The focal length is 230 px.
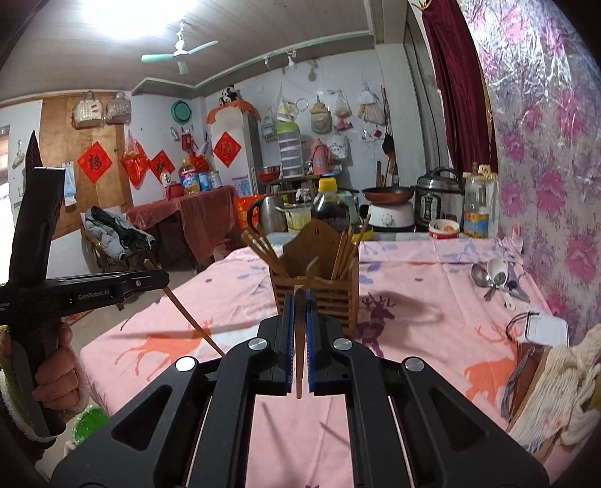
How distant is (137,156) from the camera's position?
2.059 m

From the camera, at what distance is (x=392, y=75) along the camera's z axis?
1814mm

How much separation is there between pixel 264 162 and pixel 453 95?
7.809 ft

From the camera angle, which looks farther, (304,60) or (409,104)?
(304,60)

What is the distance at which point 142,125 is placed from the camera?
2.081 metres

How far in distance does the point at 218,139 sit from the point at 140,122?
3.517 feet

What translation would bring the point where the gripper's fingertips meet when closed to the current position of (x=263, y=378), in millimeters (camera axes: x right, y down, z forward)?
(-14, 11, -60)

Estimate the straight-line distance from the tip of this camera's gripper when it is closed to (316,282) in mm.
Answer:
246

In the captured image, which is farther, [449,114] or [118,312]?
[118,312]

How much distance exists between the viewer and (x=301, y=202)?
2.323 meters

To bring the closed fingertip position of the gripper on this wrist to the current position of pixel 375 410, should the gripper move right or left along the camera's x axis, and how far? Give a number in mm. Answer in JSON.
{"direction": "right", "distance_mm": 20}

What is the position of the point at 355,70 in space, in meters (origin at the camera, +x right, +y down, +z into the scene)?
(0.619, -1.936, 2.070)

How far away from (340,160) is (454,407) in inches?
101.17

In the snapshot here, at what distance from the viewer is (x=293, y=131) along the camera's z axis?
2.219m

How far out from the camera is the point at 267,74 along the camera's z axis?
7.927ft

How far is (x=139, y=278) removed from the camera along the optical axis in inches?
6.44

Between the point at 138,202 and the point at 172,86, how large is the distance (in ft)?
5.035

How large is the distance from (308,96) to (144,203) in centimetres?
231.9

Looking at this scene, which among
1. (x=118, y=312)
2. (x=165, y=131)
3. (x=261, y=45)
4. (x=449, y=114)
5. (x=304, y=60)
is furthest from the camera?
(x=165, y=131)

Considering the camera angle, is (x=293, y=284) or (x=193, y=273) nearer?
(x=293, y=284)

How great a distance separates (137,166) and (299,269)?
8.682 feet

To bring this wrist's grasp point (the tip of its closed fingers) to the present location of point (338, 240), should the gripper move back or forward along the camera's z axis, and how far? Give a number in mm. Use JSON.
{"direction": "forward", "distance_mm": 270}

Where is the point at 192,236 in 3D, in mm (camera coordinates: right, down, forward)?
(-924, -30, 1828)

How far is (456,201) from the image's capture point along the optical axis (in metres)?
0.832

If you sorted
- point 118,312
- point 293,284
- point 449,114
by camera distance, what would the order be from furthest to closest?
point 118,312
point 449,114
point 293,284

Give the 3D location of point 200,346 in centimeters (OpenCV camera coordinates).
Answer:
(-19.9, 21.0, 39.1)

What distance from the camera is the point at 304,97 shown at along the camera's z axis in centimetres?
238.9
